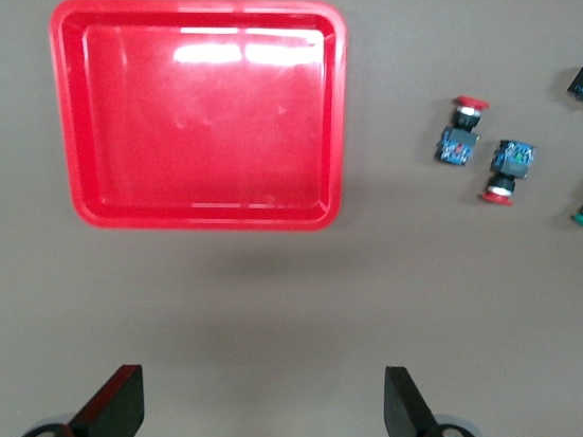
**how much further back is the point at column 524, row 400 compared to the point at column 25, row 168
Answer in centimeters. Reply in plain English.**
The point at column 524, row 400 is farther from the camera than the point at column 25, row 168 by 9.4 cm.

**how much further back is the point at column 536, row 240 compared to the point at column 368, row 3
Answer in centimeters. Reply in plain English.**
The point at column 536, row 240 is farther from the camera than the point at column 368, row 3 by 7.7 cm.

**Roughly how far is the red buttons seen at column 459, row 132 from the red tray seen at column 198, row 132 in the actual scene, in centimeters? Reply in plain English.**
The red buttons seen at column 459, row 132 and the red tray seen at column 198, row 132 sit about 31.6 cm from each other.

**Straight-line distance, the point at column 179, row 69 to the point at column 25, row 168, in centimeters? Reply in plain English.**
distance from the point at column 179, row 69 to the point at column 25, row 168 is roughly 23.6 cm

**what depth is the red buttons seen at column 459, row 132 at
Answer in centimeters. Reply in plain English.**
The depth of the red buttons seen at column 459, row 132 is 48.6 cm.

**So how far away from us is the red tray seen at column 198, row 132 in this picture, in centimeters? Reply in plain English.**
The red tray seen at column 198, row 132 sits 50.7 cm from the camera.

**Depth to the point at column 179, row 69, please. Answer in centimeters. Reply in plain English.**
The point at column 179, row 69 appears at a camera distance of 48.8 cm.

